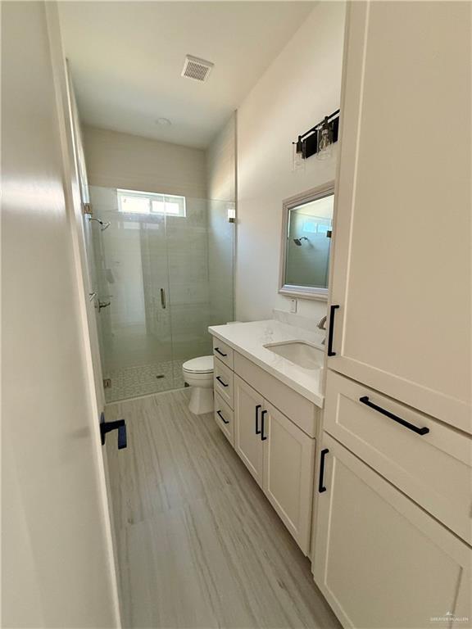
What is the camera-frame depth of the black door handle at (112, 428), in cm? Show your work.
Edges: (102, 413), (125, 448)
Physical size parallel to the image plane ~ 12.3 cm
Size in pixels = sqrt((125 - 102)**2 + (448 - 413)**2) = 42 px
Focal length ~ 250 px
Distance = focal length * physical size / size in pixels = 250 * 12.3 / 42 = 73.2 cm
